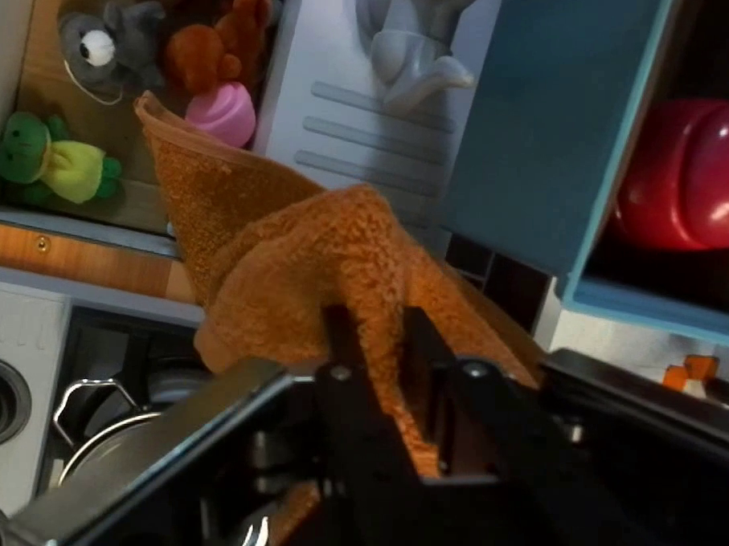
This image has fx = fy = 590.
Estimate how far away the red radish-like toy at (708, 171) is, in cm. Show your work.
Real size ≈ 4.6 cm
Endpoints: (708, 99), (708, 249)
Size in pixels = 249 - 99 = 150 px
Depth = focal length * real size / size in pixels = 590 * 4.6 / 150 = 18.1 cm
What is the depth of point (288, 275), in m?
0.16
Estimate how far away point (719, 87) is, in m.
0.21
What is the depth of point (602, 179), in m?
0.16
